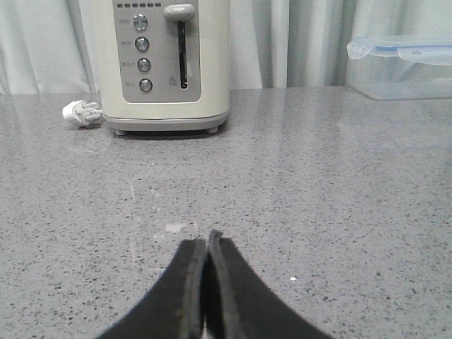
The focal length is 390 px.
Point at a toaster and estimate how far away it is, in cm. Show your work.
Location: (166, 65)
Endpoints: (98, 67), (230, 67)
Apparent size = 230 - 98 = 132 px
Physical size: about 14.2 cm
Depth = focal length * physical size / apparent size = 390 * 14.2 / 132 = 42.0 cm
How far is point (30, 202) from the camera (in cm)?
32.0
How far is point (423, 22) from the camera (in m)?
0.654
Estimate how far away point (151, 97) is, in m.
0.421
